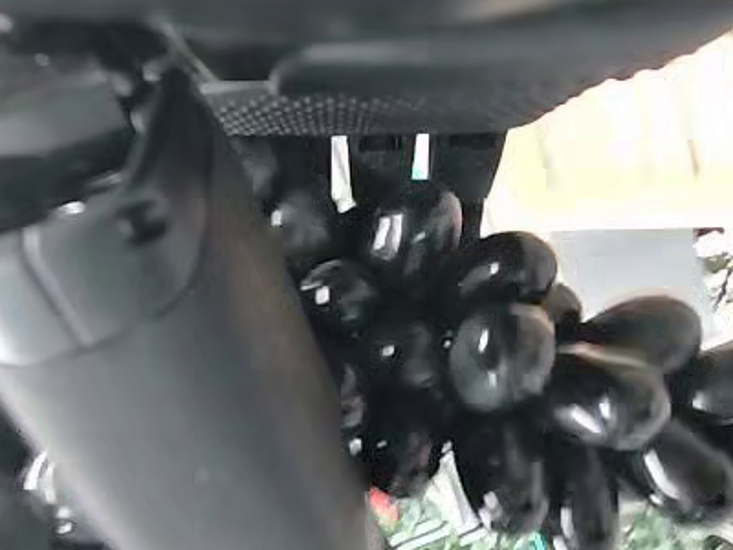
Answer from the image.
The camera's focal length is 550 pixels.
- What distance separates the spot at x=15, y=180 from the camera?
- Roughly 5.4 cm.
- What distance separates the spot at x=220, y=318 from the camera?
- Roughly 6.7 cm.
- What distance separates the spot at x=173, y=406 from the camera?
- Roughly 6.7 cm.
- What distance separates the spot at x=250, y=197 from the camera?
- Roughly 7.2 cm.
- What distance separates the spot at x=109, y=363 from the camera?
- Roughly 6.1 cm.
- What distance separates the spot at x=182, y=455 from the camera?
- Roughly 7.0 cm.
